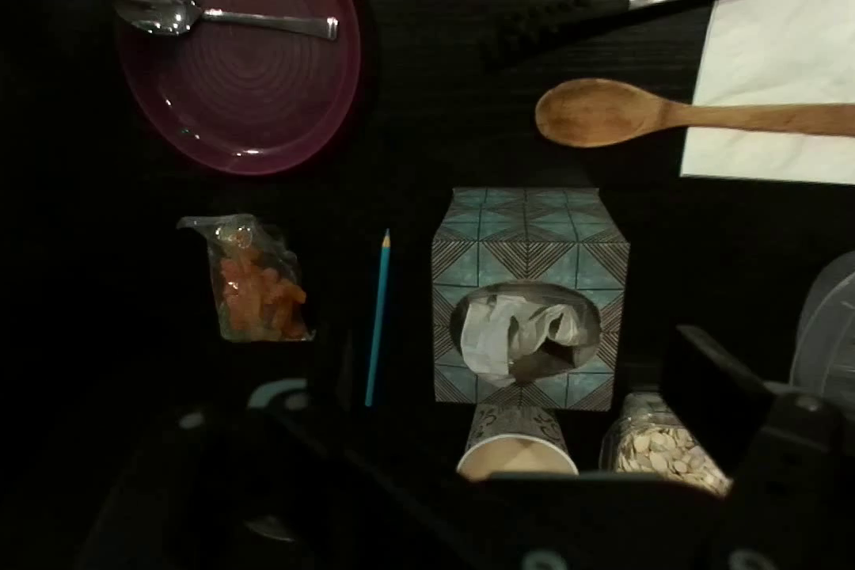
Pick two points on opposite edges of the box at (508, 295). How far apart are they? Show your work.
Real span ~ 10.9 cm
Edge pixels: (432, 293), (622, 300)
Apparent span = sqrt((622 - 432)**2 + (300 - 293)**2) = 190 px
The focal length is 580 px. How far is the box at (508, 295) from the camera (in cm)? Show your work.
Depth = focal length * real span / apparent span = 580 * 10.9 / 190 = 33.3 cm
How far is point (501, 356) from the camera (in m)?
0.321
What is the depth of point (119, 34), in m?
0.435
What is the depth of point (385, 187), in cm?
46.4
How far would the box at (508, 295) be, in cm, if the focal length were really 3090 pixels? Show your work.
Depth = focal length * real span / apparent span = 3090 * 10.9 / 190 = 177.3 cm
